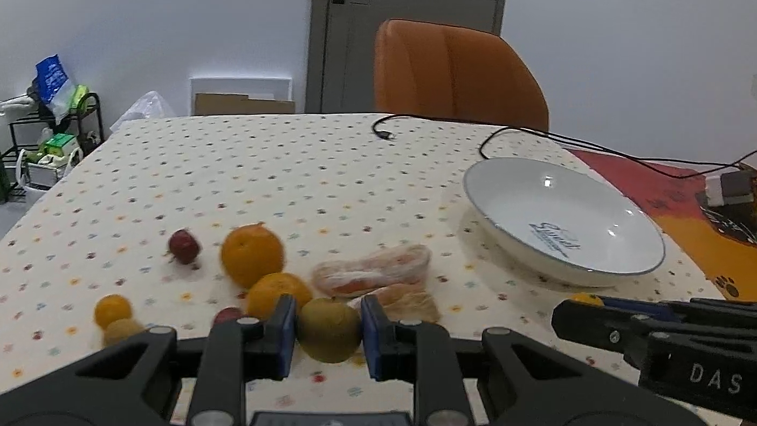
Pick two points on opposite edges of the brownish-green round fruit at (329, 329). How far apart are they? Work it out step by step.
True size ≈ 2.2 cm
Edges: (329, 299), (329, 363)
Apparent size = 363 − 299 = 64 px
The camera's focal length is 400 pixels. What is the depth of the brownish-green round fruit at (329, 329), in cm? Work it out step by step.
Distance = focal length × true size ÷ apparent size = 400 × 2.2 ÷ 64 = 13.8 cm
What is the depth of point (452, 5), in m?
1.580
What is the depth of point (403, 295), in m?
0.237
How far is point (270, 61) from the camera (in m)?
1.653
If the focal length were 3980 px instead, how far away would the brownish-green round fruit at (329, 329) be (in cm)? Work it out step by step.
Distance = focal length × true size ÷ apparent size = 3980 × 2.2 ÷ 64 = 136.8 cm
